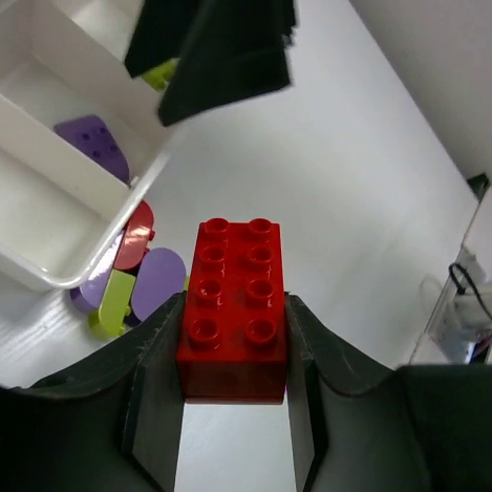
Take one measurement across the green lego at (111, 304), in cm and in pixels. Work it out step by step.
Actual size ≈ 5.0 cm
Edge pixels: (101, 338), (121, 272)
Apparent size = √((121 − 101)² + (338 − 272)²) = 69 px
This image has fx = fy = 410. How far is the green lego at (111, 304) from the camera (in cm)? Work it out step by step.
Depth = focal length × actual size / apparent size = 410 × 5.0 / 69 = 29.7 cm
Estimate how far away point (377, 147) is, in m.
0.601
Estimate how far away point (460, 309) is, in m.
0.580
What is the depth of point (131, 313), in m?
0.304
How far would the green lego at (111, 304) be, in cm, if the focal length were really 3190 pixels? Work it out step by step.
Depth = focal length × actual size / apparent size = 3190 × 5.0 / 69 = 231.2 cm
